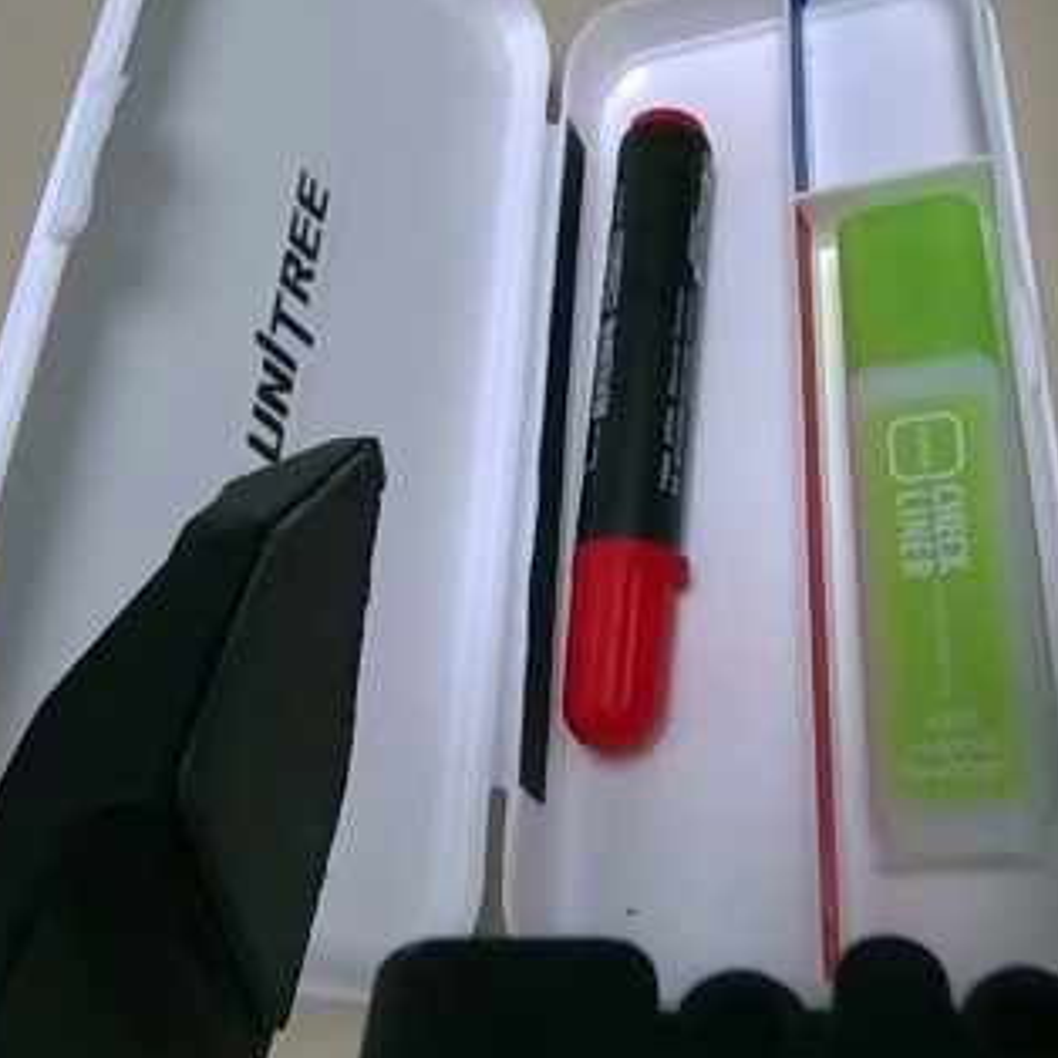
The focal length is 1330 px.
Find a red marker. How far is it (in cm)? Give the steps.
Pixel: (628, 564)
Endpoints: (590, 427), (685, 434)
Size in the image = sqrt((685 - 590)^2 + (434 - 427)^2) = 95 px
Real size ≈ 1.6 cm
Depth = focal length * real size / size in the image = 1330 * 1.6 / 95 = 22.4 cm
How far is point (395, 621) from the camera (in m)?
0.204
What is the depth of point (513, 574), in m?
0.218
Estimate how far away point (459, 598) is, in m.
0.215
